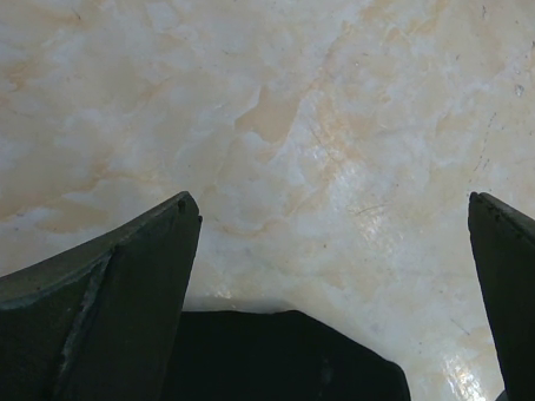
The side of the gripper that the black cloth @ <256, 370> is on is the left.
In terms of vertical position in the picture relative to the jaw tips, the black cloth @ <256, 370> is further down.
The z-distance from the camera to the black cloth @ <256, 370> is 0.231 m.
